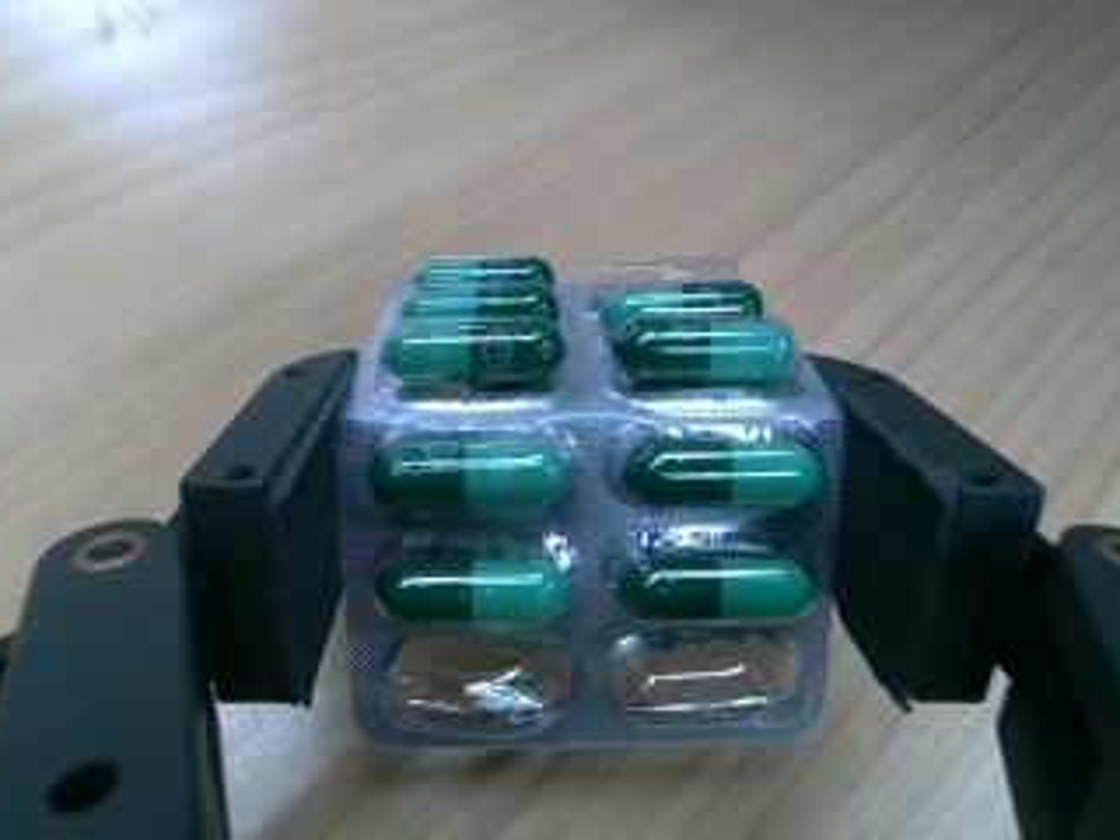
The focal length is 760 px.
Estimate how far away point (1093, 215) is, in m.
0.164
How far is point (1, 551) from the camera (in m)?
0.114
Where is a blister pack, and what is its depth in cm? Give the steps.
Position in the image: (593, 428)
Endpoints: (341, 502), (838, 502)
Apparent size = 838 - 341 = 497 px
Actual size ≈ 5.4 cm
Distance = focal length * actual size / apparent size = 760 * 5.4 / 497 = 8.3 cm
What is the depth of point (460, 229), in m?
0.149
